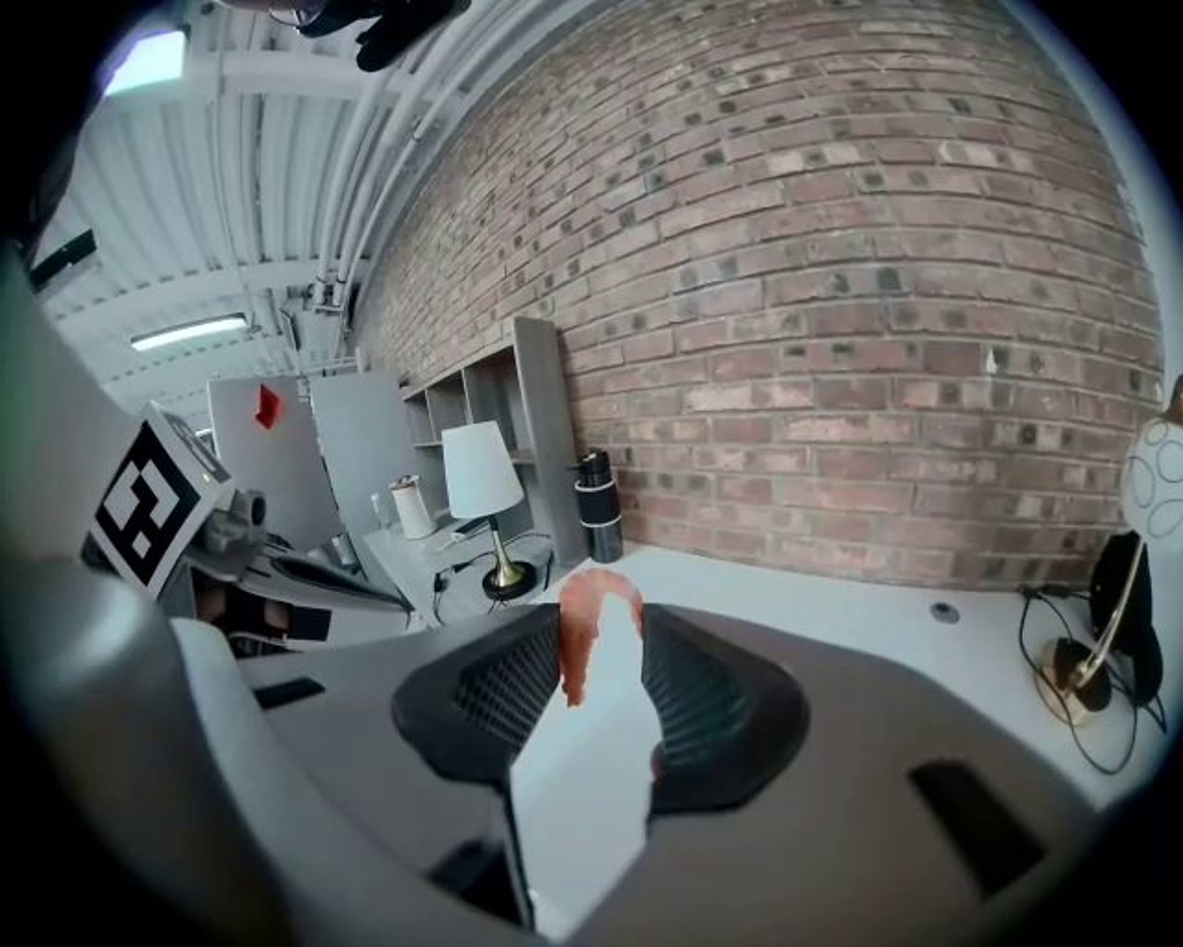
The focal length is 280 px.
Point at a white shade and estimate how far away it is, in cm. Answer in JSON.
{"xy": [477, 468], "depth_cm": 51.1}
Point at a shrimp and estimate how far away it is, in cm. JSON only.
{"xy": [581, 600], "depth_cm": 11.8}
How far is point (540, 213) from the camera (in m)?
0.58
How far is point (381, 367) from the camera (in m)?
1.79
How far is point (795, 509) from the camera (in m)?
0.45
